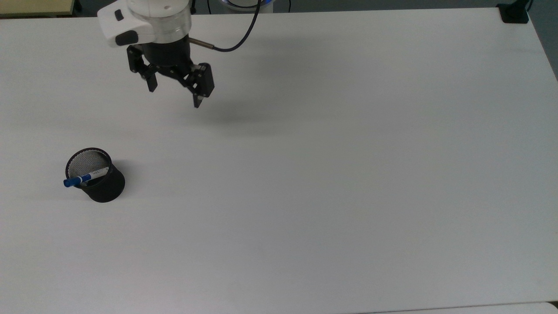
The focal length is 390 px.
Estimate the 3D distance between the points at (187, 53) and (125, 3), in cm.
11.5
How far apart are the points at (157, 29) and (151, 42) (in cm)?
4.4
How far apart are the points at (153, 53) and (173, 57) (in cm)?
3.0
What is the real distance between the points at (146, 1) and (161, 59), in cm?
10.7
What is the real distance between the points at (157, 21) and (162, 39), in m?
0.03
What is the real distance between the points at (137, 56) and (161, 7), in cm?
16.5
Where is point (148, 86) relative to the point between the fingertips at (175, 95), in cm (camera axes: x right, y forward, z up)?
-4.7, -1.4, 1.5
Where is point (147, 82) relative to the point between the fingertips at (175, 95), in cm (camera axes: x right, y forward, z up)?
-4.5, -2.5, 2.1
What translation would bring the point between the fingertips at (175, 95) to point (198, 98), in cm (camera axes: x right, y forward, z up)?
4.9, -2.9, -0.9
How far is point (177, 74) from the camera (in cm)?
65.4
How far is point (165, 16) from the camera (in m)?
0.54
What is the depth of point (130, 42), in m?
0.56
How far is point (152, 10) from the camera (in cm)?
52.3
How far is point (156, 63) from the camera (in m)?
0.62
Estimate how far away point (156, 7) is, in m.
0.52
